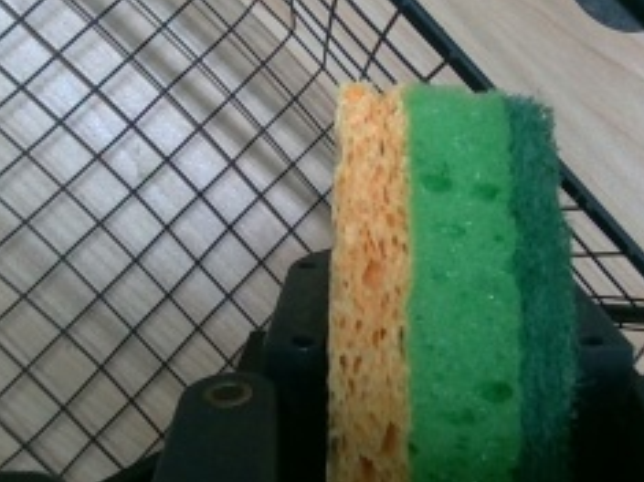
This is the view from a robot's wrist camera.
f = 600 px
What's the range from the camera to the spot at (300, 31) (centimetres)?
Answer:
~18.0 cm.
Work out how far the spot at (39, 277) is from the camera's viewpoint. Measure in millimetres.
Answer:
~162 mm.
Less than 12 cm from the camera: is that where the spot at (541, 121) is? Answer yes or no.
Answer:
Yes.
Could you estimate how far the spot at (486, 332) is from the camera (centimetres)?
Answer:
~6.3 cm.
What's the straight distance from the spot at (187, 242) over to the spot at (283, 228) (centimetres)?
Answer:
~2.7 cm.
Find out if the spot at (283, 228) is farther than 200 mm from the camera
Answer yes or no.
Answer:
No.
